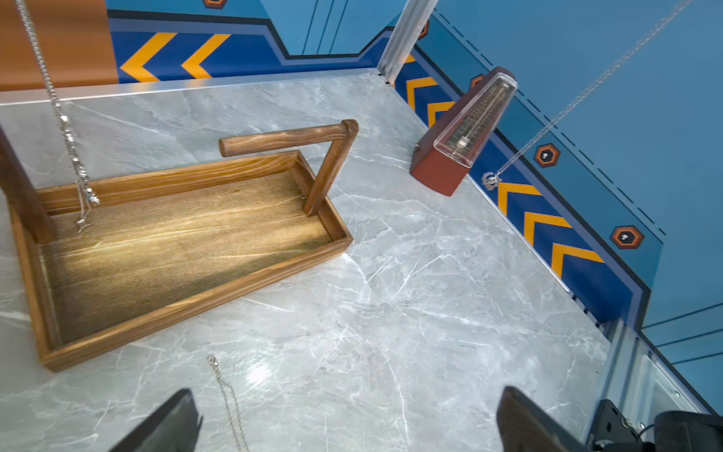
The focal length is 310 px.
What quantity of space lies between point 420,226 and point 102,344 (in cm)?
42.2

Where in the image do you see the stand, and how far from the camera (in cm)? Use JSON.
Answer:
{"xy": [198, 305], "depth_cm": 28.9}

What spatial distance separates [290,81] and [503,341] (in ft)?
1.812

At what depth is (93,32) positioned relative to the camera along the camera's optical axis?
37.5 centimetres

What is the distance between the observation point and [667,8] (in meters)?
0.470

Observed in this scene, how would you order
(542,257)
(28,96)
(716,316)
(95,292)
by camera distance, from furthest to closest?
(542,257)
(716,316)
(28,96)
(95,292)

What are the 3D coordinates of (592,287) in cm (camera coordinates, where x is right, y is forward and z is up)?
(46.7, 64.9, -11.7)

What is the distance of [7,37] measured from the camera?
1.076ft

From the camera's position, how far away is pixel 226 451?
26.0cm

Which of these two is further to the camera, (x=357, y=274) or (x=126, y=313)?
(x=357, y=274)

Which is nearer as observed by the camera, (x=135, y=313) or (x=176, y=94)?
(x=135, y=313)

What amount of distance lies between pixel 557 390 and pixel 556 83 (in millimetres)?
492

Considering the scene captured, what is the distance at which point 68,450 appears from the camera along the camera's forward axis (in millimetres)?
220

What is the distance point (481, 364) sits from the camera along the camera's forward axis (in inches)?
16.78

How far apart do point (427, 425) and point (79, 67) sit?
1.975 ft

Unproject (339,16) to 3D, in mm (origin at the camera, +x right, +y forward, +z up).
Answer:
(-44, 610, 384)

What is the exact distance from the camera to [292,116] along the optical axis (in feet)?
1.749

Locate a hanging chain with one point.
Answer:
(60, 115)

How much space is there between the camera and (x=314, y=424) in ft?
0.984
